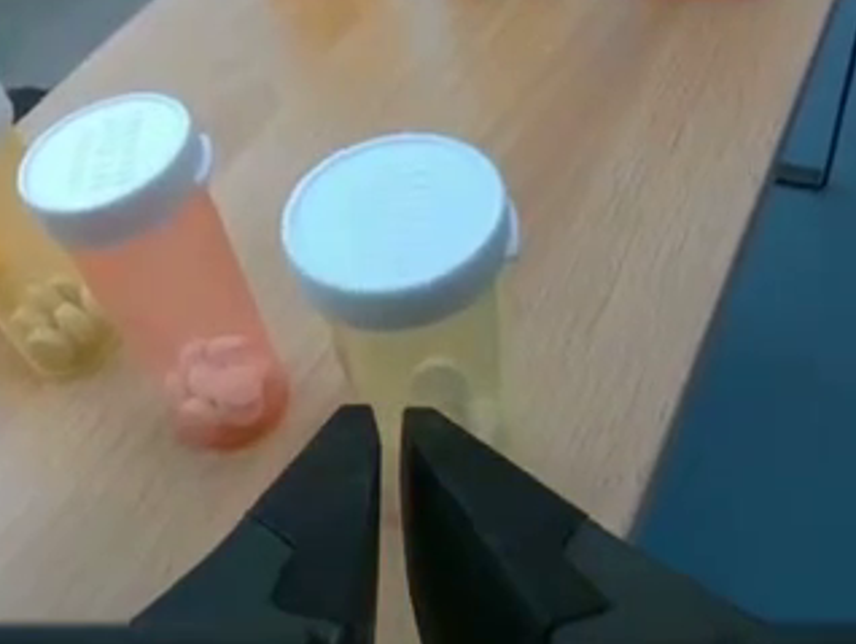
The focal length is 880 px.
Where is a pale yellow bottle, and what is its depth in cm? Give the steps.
Position in the image: (399, 216)
Endpoints: (307, 295), (496, 286)
Size in the image = sqrt((496 - 307)**2 + (295 - 286)**2) = 189 px
Actual size ~ 2.1 cm
Depth = focal length * actual size / size in the image = 880 * 2.1 / 189 = 9.8 cm
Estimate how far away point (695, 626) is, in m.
0.05
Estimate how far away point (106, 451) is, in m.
0.17
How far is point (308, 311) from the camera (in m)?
0.18
